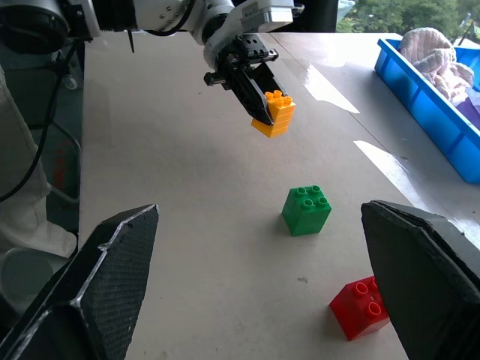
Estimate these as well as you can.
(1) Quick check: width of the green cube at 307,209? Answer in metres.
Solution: 0.049 metres or so.
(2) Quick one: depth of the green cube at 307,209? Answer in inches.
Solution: Roughly 10.0 inches.
